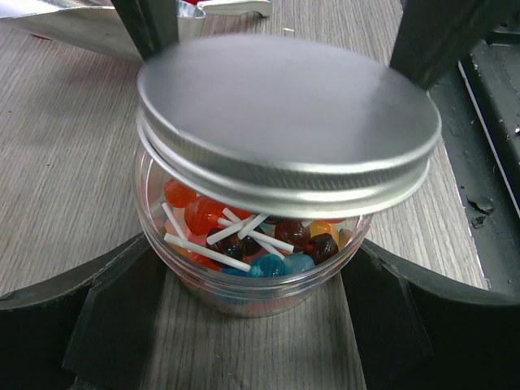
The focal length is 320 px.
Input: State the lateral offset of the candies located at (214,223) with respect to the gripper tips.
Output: 1.1 cm left
